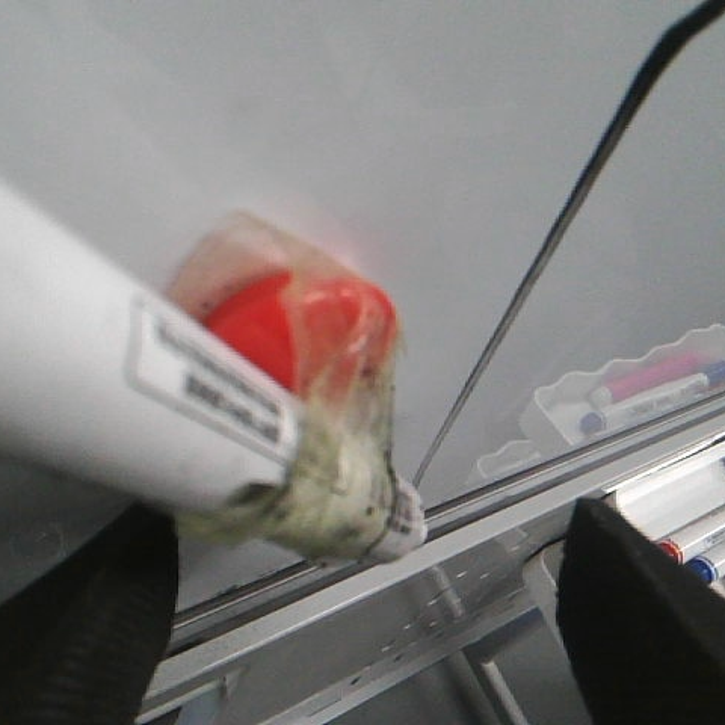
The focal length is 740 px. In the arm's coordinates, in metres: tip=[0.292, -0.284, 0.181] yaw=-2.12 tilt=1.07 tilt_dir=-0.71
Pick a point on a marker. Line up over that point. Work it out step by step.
Marker: at (719, 524)
Where the gripper would land: (370, 544)
Offset right in the picture ~ 0.294 m
Offset up in the picture ~ 0.150 m
Picture right, in the arm's axes = (cos(yaw), sin(yaw)) = (cos(-2.12), sin(-2.12)) = (-0.522, -0.853)
Picture up, in the arm's axes = (-sin(yaw), cos(yaw)) = (0.853, -0.522)
Move = offset right * picture right + offset up * picture up = 0.294 * (-0.522, -0.853) + 0.150 * (0.853, -0.522) = (-0.026, -0.329) m
Goal = tip + move = (0.292, -0.284) + (-0.026, -0.329) = (0.266, -0.613) m
Distance to move = sqrt((-0.026)**2 + (-0.329)**2) = 0.330 m
Lined up before the move (within 0.02 m)? 0.330 >= 0.02, so no
